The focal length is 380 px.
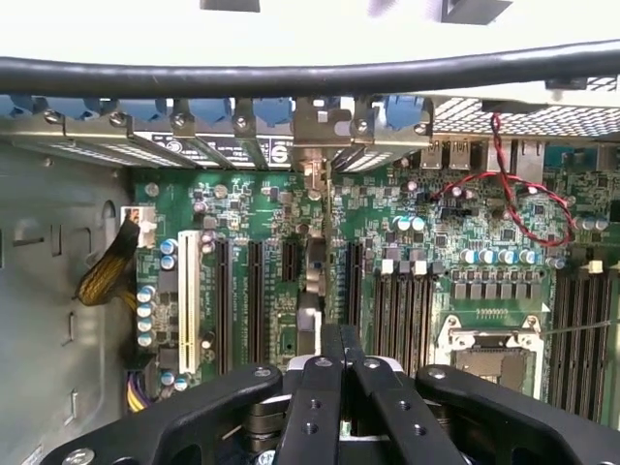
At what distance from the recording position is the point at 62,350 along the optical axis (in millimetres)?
175

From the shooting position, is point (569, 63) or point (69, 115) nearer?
point (569, 63)

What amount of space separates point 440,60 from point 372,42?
0.016m

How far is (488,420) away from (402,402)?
22mm

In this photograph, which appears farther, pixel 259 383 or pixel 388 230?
pixel 388 230

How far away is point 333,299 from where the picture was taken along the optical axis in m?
0.245

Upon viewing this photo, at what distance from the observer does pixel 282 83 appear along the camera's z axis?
85mm

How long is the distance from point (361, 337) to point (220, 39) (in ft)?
0.673

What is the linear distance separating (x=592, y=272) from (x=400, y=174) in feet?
0.447

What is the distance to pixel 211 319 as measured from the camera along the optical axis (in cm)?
24.0

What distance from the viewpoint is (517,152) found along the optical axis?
21.6cm

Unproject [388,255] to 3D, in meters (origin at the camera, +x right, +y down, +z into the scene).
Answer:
(0.050, 0.012, 0.241)

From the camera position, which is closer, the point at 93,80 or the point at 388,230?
the point at 93,80

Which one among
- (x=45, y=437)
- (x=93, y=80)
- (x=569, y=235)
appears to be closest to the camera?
(x=93, y=80)

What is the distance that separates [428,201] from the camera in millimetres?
229

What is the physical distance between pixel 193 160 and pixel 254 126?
0.272 ft

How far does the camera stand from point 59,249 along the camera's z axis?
0.170m

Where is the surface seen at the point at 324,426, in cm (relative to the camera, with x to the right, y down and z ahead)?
(0.3, 4.0, 7.9)

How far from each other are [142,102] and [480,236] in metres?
0.215

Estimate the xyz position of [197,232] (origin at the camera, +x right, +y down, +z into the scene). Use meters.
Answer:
(-0.068, -0.003, 0.231)

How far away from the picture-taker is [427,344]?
0.247 meters

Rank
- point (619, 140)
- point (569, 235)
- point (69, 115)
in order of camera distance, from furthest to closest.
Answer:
1. point (569, 235)
2. point (619, 140)
3. point (69, 115)

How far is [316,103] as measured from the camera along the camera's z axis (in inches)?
5.03
